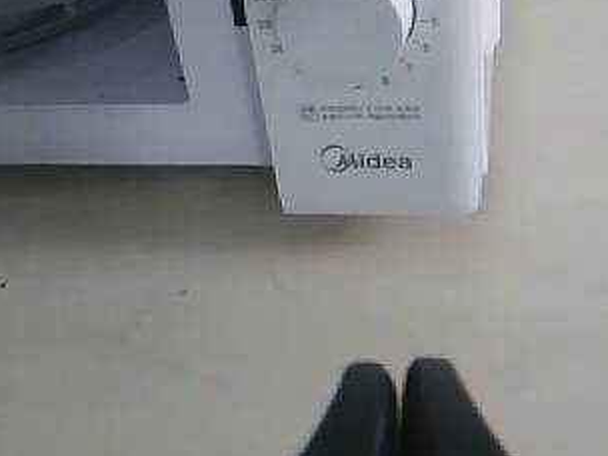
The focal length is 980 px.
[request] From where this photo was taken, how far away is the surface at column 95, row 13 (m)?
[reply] 0.487m.
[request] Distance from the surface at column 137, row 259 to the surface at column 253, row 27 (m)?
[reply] 0.127m.
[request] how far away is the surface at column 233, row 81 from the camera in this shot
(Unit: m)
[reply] 0.404m.
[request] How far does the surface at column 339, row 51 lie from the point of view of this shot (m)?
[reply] 0.328m.
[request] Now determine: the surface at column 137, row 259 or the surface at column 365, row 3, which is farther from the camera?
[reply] The surface at column 137, row 259.
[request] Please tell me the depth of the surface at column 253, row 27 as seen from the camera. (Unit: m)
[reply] 0.346m.
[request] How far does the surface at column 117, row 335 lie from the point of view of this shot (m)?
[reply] 0.393m.
